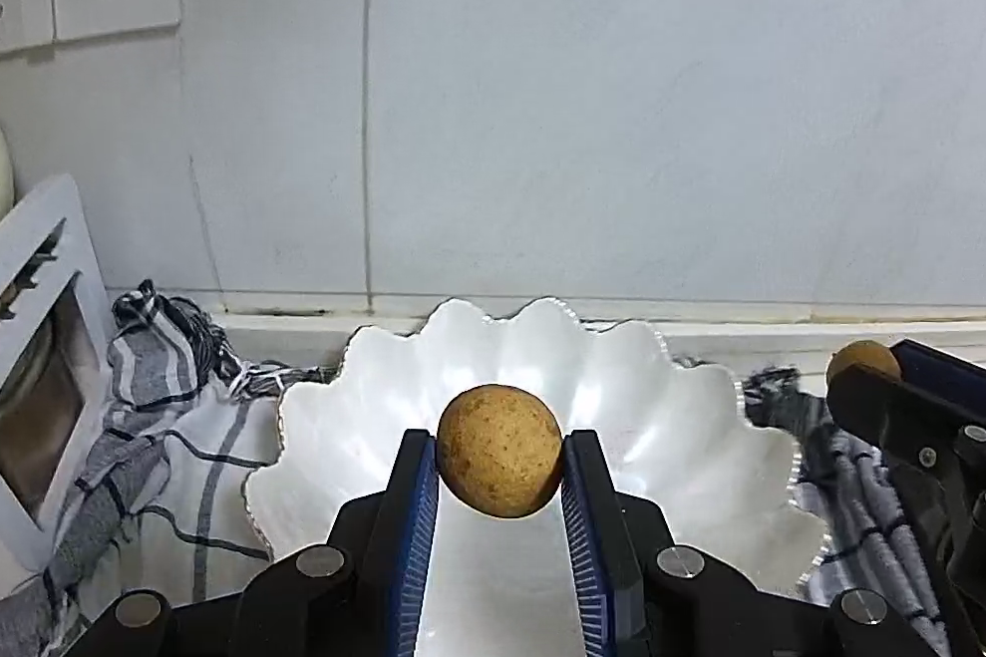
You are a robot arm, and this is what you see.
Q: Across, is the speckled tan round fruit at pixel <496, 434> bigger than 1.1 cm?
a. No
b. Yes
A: b. Yes
